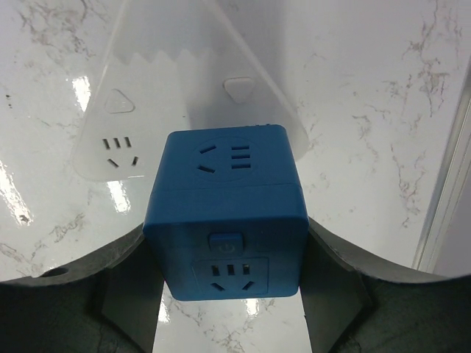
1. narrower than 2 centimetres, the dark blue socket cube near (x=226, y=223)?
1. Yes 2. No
2
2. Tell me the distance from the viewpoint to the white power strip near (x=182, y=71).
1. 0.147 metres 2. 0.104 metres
1
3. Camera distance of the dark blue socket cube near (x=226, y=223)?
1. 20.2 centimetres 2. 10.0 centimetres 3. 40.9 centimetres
2
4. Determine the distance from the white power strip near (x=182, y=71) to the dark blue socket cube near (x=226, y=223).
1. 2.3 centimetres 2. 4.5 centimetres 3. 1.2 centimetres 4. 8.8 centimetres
4
